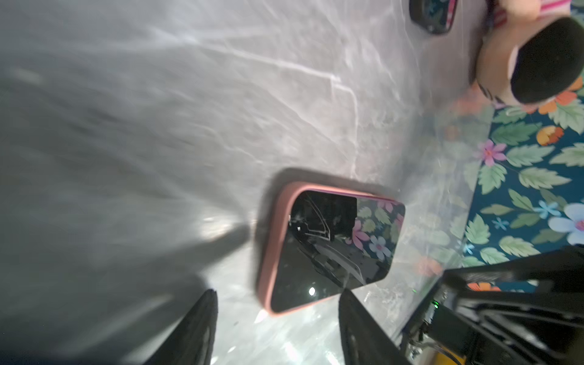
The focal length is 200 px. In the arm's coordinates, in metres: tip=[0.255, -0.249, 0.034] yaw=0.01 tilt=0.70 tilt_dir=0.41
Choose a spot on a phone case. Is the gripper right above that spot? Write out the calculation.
Phone case: at (295, 188)
Where the gripper would land: (251, 274)
Gap right in the image ≈ 0.021 m
Gap up in the image ≈ 0.045 m
Image right, in the arm's axes = (cos(yaw), sin(yaw)) = (cos(0.01), sin(0.01)) = (1.000, 0.010)
Image up, in the arm's axes = (-sin(yaw), cos(yaw)) = (-0.010, 1.000)
Move = gap right * image right + gap up * image up = 0.021 * (1.000, 0.010) + 0.045 * (-0.010, 1.000) = (0.021, 0.045) m
Target = tip + move = (0.255, -0.249) + (0.021, 0.045) = (0.276, -0.204) m
Distance to move = sqrt(0.021^2 + 0.045^2) = 0.050 m
Lined up (within 0.02 m)? 0.050 >= 0.02, so no
